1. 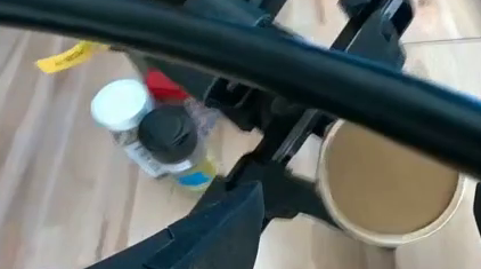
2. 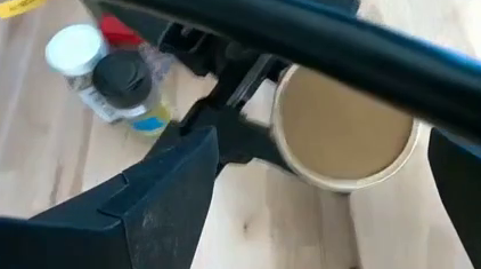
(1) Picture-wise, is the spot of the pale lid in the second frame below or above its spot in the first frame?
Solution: Above
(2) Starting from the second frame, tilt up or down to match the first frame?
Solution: Up
